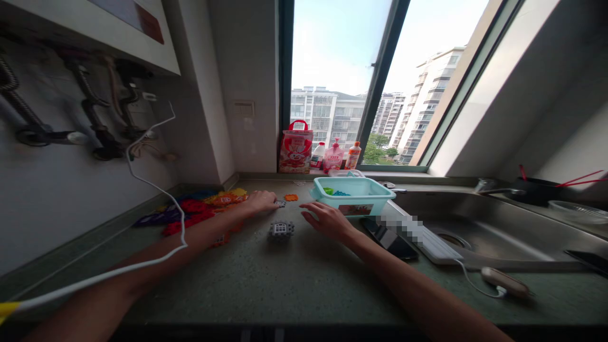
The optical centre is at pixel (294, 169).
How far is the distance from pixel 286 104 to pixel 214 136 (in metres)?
0.404

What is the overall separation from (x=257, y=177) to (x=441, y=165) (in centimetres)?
104.0

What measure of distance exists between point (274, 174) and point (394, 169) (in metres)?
0.745

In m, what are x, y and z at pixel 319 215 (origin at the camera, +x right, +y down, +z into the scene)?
(0.064, 0.154, 0.371)

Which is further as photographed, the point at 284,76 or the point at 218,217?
the point at 284,76

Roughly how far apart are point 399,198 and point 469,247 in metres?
0.326

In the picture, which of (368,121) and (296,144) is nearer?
(296,144)

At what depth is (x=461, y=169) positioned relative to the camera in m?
0.786

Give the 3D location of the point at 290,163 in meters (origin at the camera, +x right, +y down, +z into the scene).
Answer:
(-0.019, -0.036, 0.751)

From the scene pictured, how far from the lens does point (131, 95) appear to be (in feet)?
1.194

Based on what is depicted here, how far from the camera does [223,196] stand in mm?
585

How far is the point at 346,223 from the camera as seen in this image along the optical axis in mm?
365

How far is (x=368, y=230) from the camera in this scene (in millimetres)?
429

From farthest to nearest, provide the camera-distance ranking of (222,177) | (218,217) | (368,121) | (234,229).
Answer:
(368,121) > (222,177) > (234,229) > (218,217)

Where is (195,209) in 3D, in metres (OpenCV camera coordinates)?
(-0.332, 0.182, 0.493)

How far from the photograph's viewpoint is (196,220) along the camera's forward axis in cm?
45.9

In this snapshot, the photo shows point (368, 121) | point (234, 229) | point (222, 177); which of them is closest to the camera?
point (234, 229)

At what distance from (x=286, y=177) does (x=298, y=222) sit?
0.374 m

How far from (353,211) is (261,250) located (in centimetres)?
30.9

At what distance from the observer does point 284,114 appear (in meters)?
0.741

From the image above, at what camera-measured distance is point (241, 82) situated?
79.1 centimetres

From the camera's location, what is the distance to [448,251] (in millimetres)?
349

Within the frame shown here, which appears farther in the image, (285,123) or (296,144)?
(285,123)
